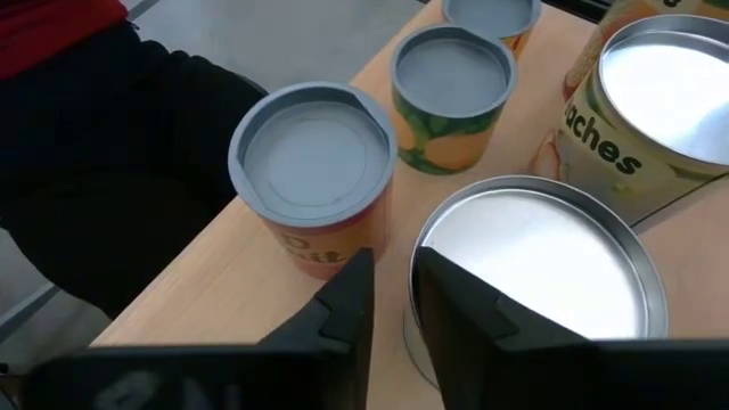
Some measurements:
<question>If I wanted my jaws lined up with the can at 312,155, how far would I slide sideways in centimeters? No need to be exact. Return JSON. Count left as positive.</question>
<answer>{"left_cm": 3}</answer>
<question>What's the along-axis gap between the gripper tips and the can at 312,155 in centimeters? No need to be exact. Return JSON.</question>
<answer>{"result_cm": 4}</answer>
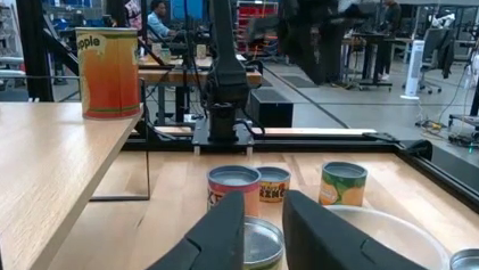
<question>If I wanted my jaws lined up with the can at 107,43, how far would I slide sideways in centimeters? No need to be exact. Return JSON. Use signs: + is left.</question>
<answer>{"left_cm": 15}</answer>
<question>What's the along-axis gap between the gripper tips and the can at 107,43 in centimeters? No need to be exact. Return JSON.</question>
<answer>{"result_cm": 34}</answer>
